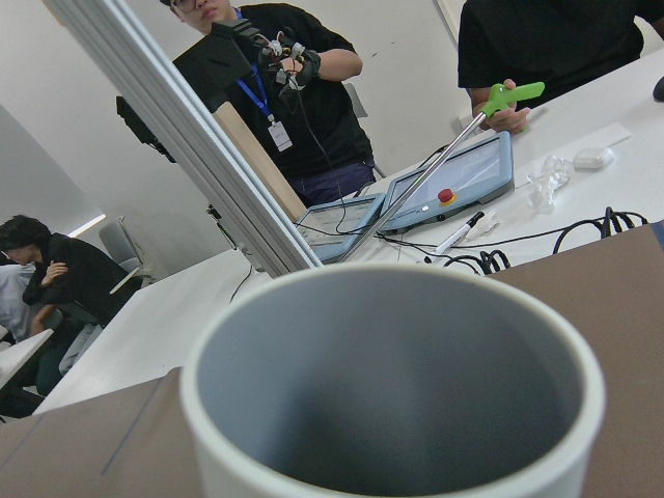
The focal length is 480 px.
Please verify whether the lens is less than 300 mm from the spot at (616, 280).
No.
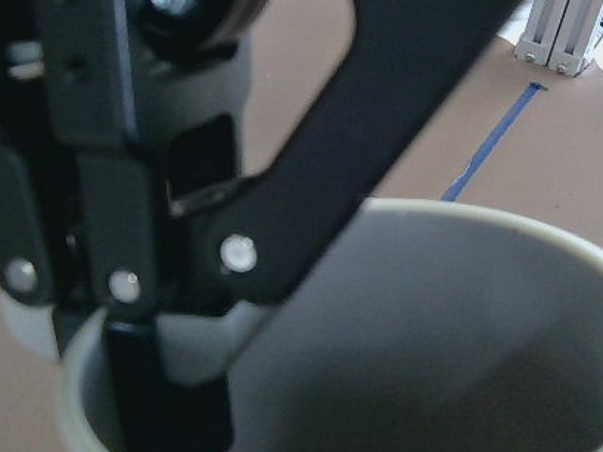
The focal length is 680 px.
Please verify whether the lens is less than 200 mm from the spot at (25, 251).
Yes.
